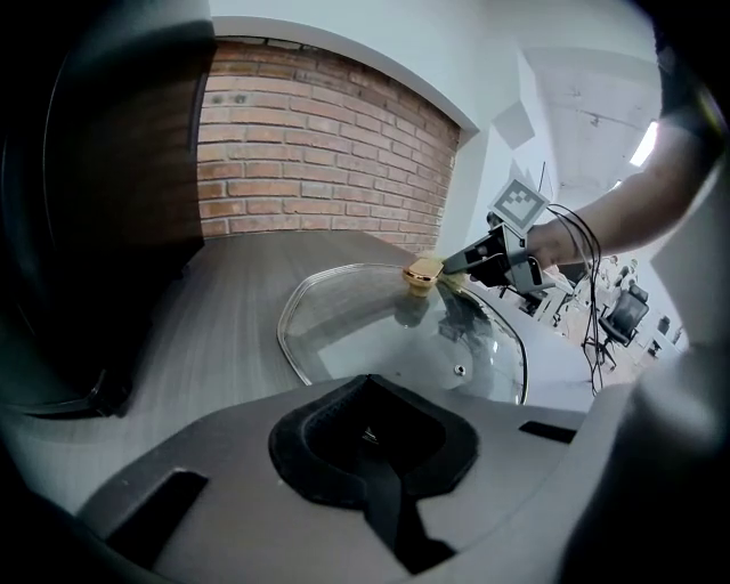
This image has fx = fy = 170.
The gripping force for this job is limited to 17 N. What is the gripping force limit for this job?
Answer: The gripping force limit is 17 N.
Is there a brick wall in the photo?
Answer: Yes, there is a brick wall in the background.
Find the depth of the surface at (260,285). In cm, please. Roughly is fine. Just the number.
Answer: 23
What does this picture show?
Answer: A wide-angle view from a gripper shows a clear glass lid with a gold knob on a grey table, with a person's arm and another gripper device reaching to it, a brick wall behind and an office area to the right.
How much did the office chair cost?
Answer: Can't tell from the photo.
